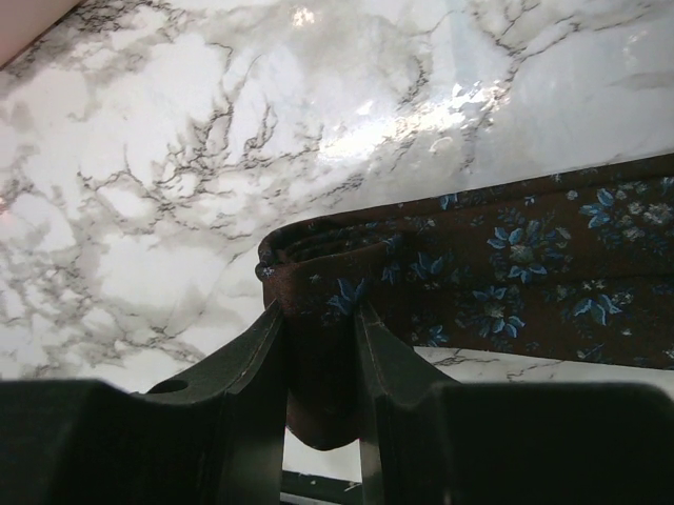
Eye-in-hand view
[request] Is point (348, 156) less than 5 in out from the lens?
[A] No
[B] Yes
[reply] A
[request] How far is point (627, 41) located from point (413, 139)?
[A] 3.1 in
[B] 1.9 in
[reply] A
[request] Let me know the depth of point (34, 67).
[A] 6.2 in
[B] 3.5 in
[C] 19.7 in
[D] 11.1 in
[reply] D
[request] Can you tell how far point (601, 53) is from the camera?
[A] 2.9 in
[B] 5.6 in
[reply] B
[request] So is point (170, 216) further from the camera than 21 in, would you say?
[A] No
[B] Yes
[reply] A
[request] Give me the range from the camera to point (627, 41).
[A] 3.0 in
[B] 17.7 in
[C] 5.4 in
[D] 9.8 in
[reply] C
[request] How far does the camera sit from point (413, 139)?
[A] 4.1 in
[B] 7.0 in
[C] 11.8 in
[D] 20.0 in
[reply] B
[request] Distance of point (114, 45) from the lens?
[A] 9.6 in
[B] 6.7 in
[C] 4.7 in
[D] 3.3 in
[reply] A
